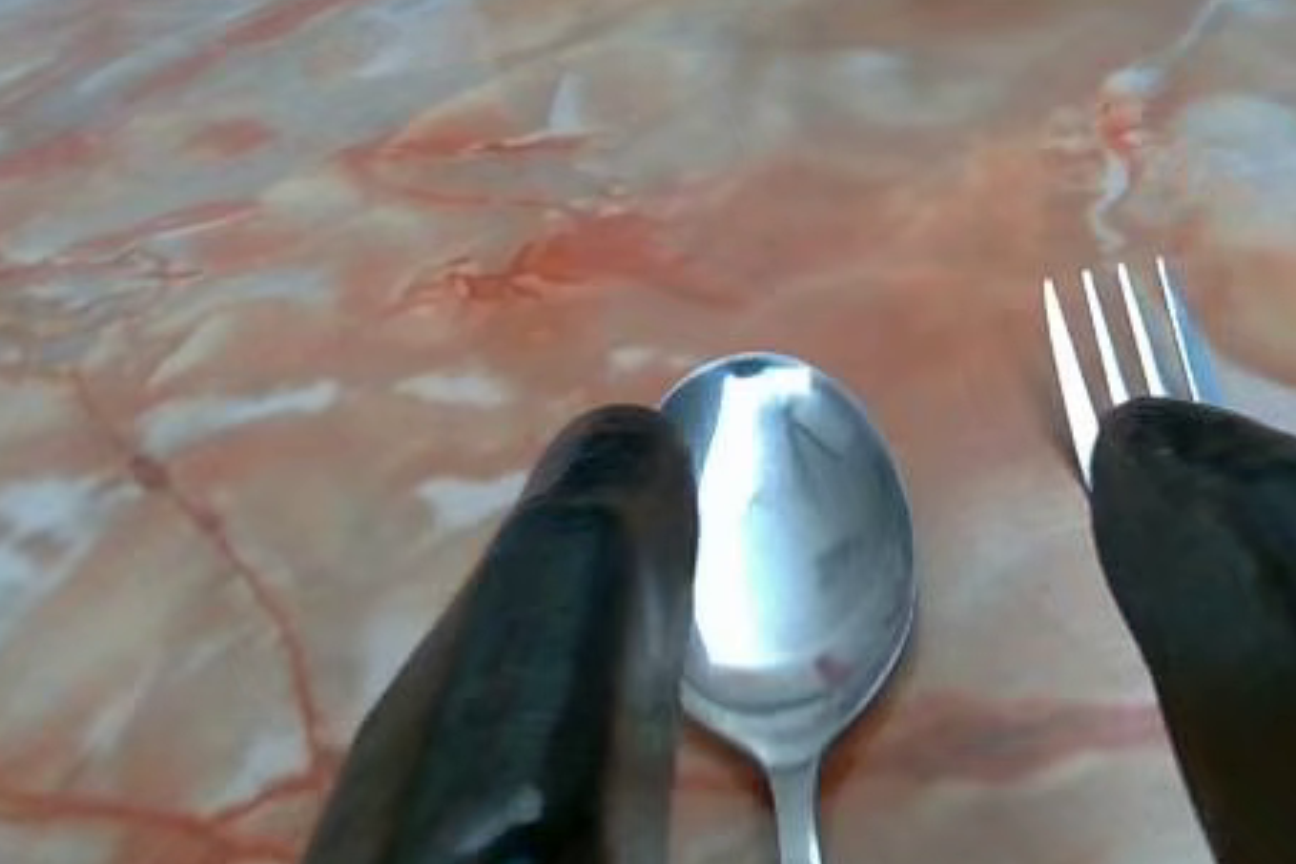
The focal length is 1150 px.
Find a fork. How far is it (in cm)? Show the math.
Pixel: (1191, 376)
Endpoints: (1061, 383), (1202, 348)
Apparent span = sqrt((1202 - 1061)**2 + (383 - 348)**2) = 145 px
Real span ~ 2.3 cm
Distance from the camera = focal length * real span / apparent span = 1150 * 2.3 / 145 = 18.2 cm
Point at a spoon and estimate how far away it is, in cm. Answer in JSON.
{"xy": [805, 579], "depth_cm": 14.7}
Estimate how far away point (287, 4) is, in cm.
35.4
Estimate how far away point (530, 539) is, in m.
0.072
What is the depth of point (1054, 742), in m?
0.131
